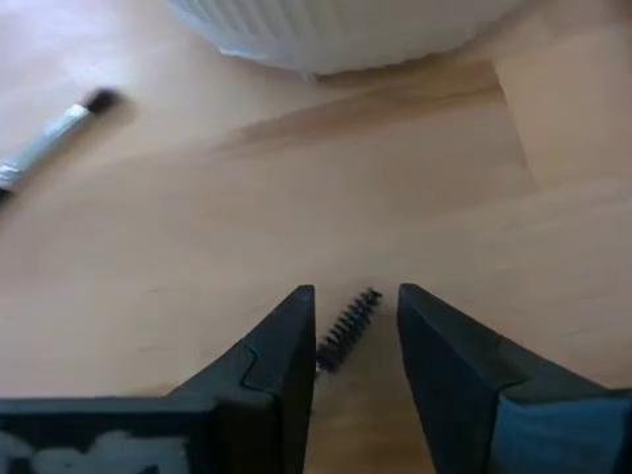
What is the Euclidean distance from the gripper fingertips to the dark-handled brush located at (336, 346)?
0.013 m
